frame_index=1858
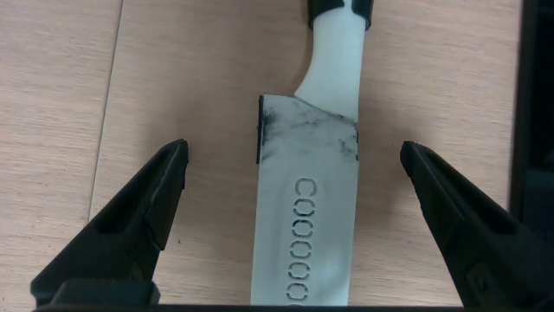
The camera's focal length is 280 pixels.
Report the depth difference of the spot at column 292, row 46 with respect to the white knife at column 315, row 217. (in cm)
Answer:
Depth difference is 2.5 cm.
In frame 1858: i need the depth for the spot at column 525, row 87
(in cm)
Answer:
14.8 cm from the camera.
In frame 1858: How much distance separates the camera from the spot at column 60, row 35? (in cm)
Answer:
14.3 cm.
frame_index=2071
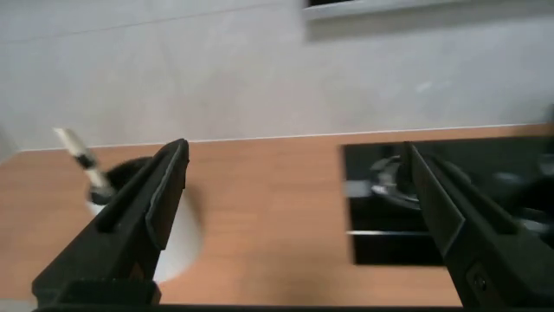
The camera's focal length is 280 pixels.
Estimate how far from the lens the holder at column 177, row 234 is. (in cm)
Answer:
52.2 cm or so.
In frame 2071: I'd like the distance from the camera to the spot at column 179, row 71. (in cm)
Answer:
Depth: 85.2 cm.
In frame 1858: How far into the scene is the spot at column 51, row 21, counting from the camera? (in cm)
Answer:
Depth: 14.3 cm.
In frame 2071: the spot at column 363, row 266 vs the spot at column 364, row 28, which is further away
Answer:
The spot at column 364, row 28 is further.
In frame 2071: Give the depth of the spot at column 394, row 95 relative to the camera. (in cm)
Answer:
About 80.4 cm from the camera.
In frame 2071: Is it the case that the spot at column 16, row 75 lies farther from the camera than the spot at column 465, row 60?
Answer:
yes
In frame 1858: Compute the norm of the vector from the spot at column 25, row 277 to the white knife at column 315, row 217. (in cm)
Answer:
Straight line: 13.8 cm.
